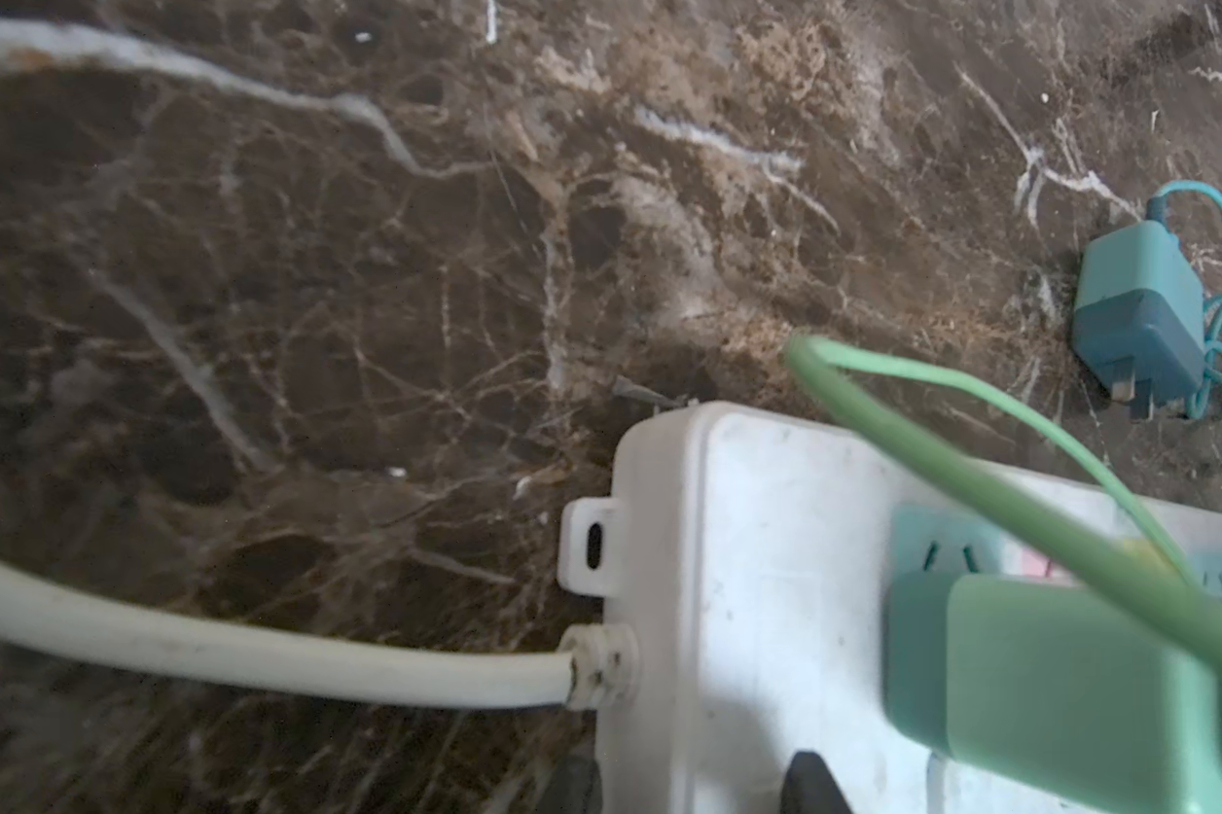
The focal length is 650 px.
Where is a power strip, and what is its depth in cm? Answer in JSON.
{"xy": [750, 537], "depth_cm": 10.1}
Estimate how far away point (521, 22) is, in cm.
12.7
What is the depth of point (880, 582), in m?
0.115
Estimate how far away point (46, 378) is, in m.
0.082
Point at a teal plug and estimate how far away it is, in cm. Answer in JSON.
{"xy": [1139, 286], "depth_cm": 21.2}
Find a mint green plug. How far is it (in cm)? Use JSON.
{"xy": [1029, 683], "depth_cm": 9.0}
